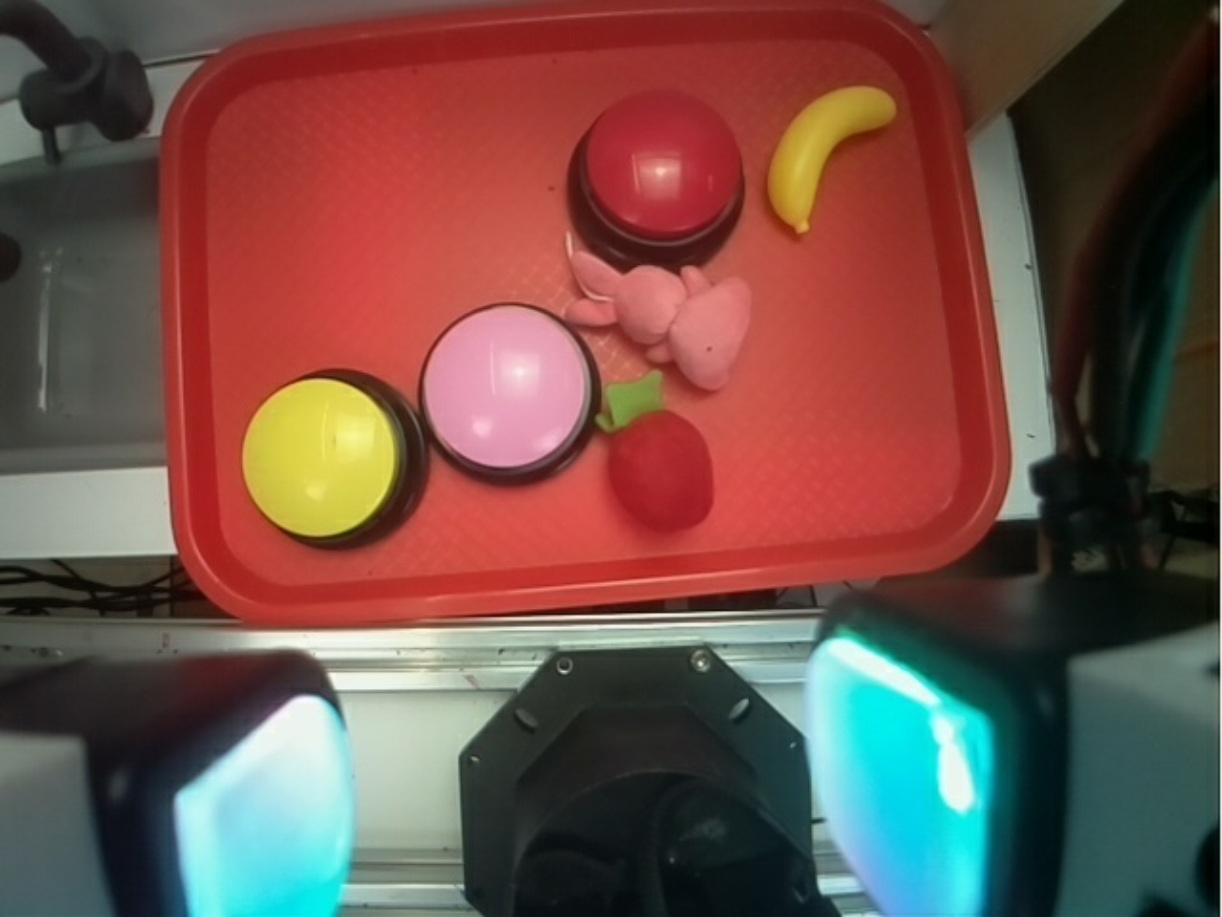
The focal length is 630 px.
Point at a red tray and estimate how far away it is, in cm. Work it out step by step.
Location: (842, 230)
Endpoints: (164, 344), (983, 265)
Span in the image = sqrt((983 - 164)^2 + (344 - 265)^2) = 823 px
Actual span ≈ 41.1 cm
Depth = focal length * actual span / span in the image = 630 * 41.1 / 823 = 31.5 cm
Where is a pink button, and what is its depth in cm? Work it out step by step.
Location: (506, 386)
Endpoints: (421, 392), (598, 392)
Span in the image = 598 - 421 = 177 px
Actual span ≈ 8.0 cm
Depth = focal length * actual span / span in the image = 630 * 8.0 / 177 = 28.5 cm
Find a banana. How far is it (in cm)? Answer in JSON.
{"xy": [823, 148], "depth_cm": 30.3}
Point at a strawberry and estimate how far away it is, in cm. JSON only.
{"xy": [661, 465], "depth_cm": 27.8}
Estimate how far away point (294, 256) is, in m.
0.312
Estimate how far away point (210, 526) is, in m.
0.301
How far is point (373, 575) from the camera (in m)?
0.305
